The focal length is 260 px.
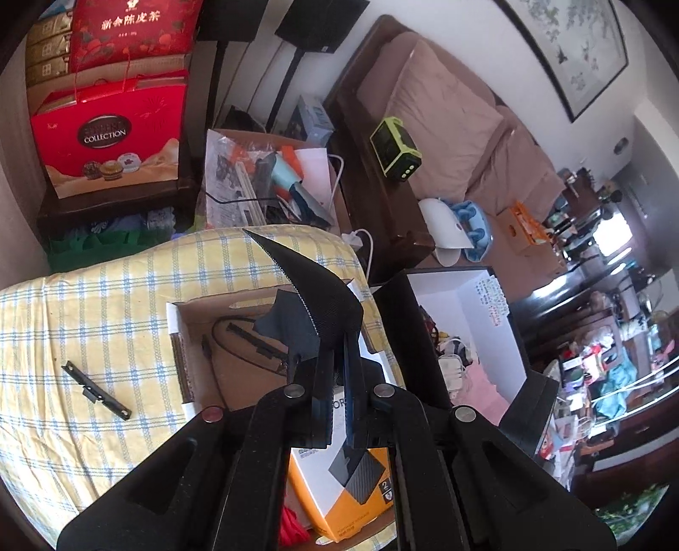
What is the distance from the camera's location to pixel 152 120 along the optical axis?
0.327 m

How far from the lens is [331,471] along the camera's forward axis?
0.175m

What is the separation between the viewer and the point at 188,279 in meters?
0.247

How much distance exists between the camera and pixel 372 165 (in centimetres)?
56.6

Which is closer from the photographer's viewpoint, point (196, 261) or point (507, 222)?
point (196, 261)

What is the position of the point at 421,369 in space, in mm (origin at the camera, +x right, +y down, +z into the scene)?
(112, 129, 321)

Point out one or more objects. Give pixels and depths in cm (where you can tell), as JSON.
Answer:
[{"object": "red gift bag", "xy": [110, 136]}, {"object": "black fabric pouch", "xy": [316, 305]}, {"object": "open cardboard box", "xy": [238, 299], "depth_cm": 21.7}, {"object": "checked tabletop", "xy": [85, 322]}]

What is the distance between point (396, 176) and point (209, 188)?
0.395 meters

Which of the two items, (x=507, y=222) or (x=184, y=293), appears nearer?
(x=184, y=293)

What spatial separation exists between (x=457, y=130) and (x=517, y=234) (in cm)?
72.1

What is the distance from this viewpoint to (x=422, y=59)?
0.576m

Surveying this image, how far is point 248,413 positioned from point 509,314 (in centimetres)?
54.9

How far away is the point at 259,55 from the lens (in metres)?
0.584

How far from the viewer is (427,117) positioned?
689mm

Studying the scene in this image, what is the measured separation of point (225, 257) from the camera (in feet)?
0.905

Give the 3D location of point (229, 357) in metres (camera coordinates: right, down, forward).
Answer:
(-0.104, 0.082, 0.230)

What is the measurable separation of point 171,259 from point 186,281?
3.1cm

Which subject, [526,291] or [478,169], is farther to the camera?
[526,291]
